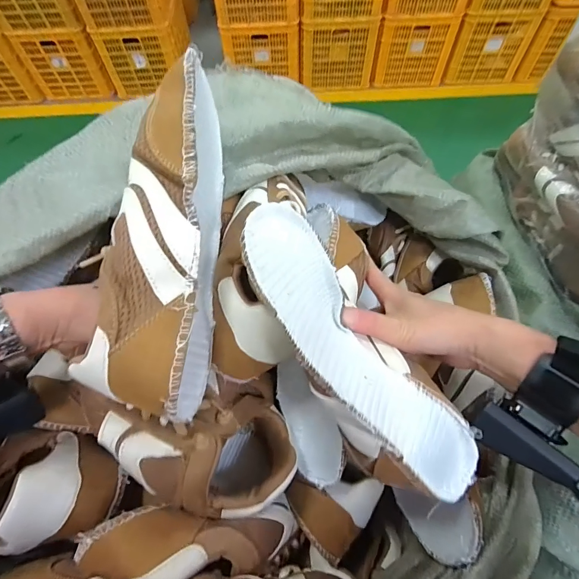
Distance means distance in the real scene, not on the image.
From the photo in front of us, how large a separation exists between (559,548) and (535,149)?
0.416 meters

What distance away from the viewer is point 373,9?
186.4 cm

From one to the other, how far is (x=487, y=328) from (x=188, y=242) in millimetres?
218

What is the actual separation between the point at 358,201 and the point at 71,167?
31.8 cm

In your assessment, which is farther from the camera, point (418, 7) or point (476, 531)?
point (418, 7)

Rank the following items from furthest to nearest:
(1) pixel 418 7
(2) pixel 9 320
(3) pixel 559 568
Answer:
(1) pixel 418 7, (3) pixel 559 568, (2) pixel 9 320

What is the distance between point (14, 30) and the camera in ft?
6.226

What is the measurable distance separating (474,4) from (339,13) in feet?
2.279

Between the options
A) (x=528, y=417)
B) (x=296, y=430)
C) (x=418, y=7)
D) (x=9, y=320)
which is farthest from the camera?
(x=418, y=7)

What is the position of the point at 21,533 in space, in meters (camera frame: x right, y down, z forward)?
(-0.185, 0.168, 0.253)

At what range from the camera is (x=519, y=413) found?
261 millimetres

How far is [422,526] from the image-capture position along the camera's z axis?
0.309 meters

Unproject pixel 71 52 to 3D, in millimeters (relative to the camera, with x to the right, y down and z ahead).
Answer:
(-1180, -1283, 1985)

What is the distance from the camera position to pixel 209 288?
266mm

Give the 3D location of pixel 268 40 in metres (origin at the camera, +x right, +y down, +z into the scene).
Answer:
(-0.113, -1.330, 1.954)

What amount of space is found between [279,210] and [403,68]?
235.7 cm

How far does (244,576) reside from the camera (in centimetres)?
24.4

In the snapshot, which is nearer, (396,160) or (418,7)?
(396,160)

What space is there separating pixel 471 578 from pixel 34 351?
13.50 inches

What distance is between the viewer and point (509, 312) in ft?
1.287

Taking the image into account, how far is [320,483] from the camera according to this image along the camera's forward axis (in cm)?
29.1

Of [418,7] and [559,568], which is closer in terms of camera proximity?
[559,568]

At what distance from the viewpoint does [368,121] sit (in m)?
0.358
